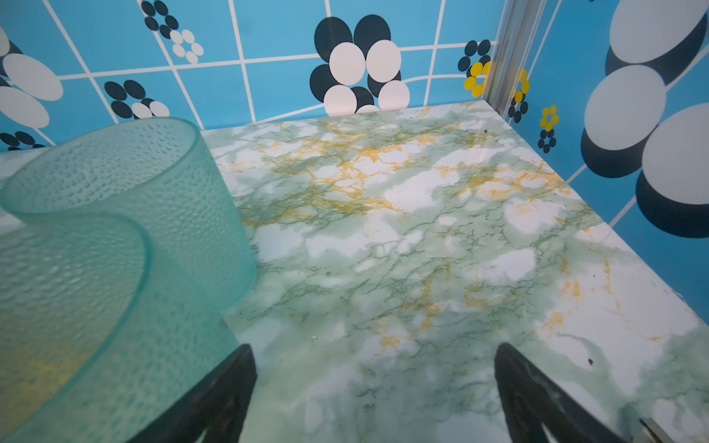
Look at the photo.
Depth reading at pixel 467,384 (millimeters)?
155
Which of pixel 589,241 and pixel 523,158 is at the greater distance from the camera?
pixel 523,158
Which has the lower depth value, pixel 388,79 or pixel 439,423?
pixel 439,423
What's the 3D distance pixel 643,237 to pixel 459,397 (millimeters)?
258
